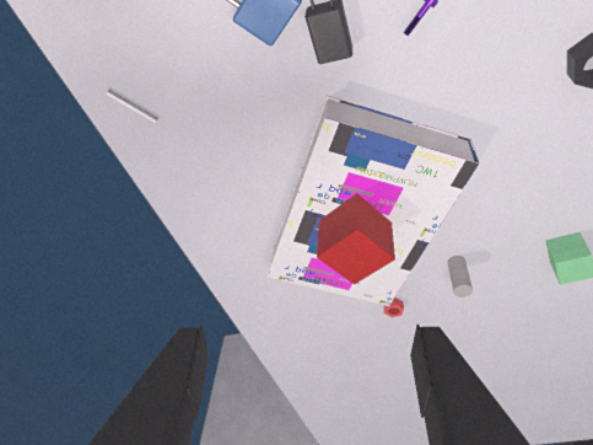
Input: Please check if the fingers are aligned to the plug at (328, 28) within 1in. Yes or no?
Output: Yes
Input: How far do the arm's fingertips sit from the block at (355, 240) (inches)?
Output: 9.5
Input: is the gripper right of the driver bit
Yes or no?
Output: Yes
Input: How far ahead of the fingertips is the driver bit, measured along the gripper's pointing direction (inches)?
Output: 10.7
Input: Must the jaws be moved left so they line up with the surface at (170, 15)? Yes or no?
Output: Yes
